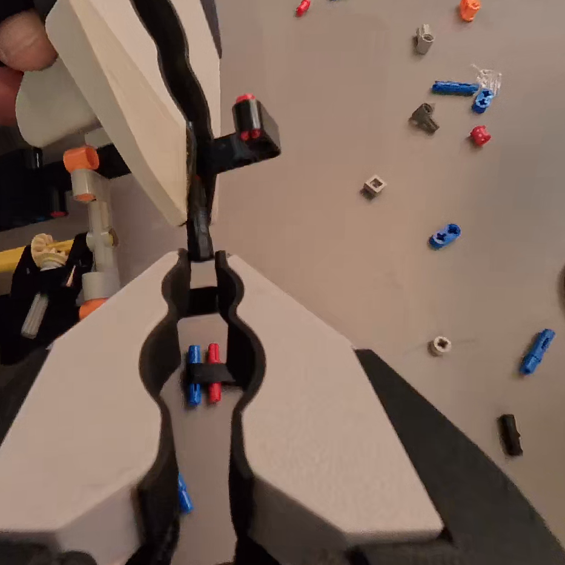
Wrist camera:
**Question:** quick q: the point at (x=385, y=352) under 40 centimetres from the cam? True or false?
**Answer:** True.

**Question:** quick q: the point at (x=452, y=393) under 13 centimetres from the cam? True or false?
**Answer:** False.

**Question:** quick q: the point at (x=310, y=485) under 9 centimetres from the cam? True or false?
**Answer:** True.

